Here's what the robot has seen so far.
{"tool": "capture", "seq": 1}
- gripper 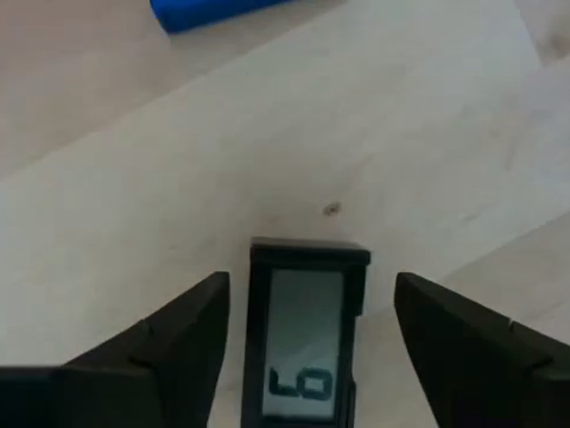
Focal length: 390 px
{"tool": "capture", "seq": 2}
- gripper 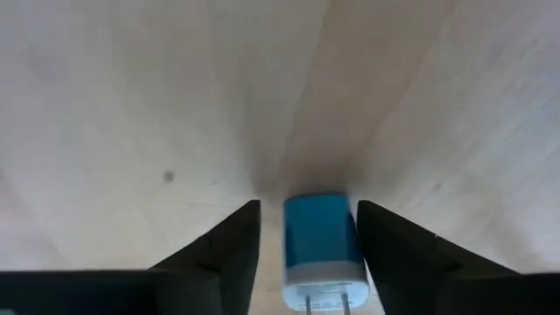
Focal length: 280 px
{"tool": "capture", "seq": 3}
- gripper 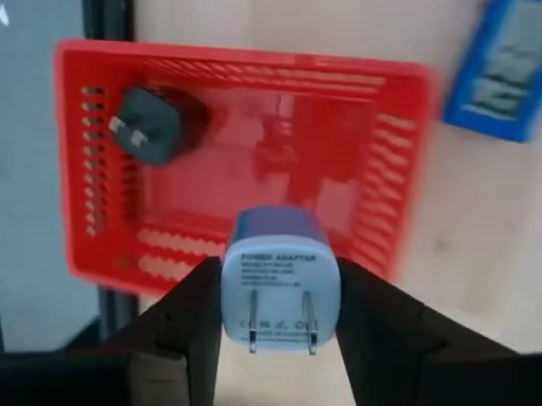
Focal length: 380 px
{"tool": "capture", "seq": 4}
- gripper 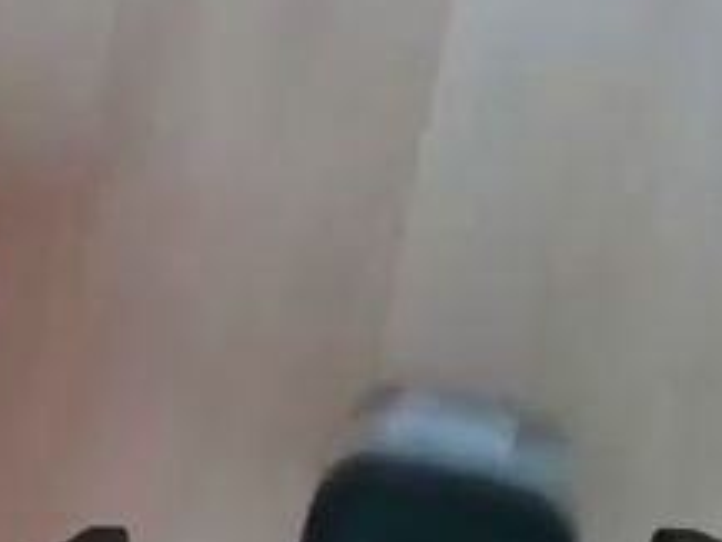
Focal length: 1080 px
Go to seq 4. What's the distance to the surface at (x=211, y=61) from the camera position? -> 0.150 m
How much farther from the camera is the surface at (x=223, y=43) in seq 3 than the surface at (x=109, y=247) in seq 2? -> 0.053 m
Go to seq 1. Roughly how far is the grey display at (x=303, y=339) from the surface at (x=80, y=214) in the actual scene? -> 0.074 m
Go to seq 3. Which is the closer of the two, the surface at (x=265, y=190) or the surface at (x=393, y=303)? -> the surface at (x=393, y=303)
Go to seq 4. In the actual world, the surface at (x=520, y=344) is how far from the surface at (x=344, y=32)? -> 0.048 m
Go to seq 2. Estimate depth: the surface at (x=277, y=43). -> 0.063 m
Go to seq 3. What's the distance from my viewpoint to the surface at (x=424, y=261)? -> 0.197 m
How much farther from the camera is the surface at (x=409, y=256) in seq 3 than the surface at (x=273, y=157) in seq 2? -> 0.107 m
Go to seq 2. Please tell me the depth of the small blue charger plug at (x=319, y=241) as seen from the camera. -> 0.093 m
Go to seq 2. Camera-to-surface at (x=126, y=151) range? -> 0.086 m
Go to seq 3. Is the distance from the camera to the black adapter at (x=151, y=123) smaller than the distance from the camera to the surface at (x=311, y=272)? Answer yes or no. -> no
